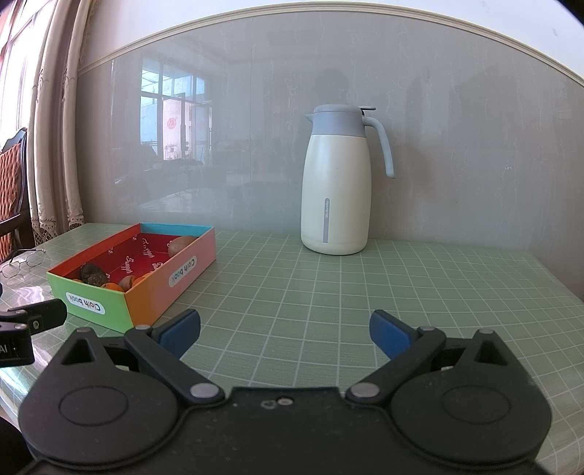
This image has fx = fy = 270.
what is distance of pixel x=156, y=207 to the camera 68.1 cm
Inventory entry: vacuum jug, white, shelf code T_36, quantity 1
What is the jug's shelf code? T_36
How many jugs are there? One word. One
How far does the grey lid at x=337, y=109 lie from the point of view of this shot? 41.4 cm
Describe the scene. A tall white jug with a grey top and handle stands on a tiled-looking table in front of a glossy grey wall. To the left is an open, colourful box with a few roundish items inside, near a curtain. Black gripper jaws with blue pads reach in from the bottom of the view.
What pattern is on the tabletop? A grid of thin lines
